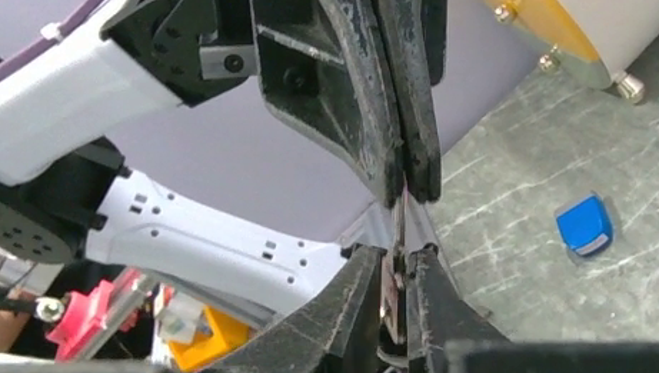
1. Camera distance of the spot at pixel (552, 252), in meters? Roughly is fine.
0.56 m
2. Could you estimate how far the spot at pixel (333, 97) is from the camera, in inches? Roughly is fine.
7 in
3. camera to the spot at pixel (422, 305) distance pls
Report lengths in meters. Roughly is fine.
0.10 m
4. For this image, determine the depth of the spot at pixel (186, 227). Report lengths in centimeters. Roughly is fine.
50 cm
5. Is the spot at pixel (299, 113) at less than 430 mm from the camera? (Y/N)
Y
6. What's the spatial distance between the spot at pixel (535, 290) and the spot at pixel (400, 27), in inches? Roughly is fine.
18 in
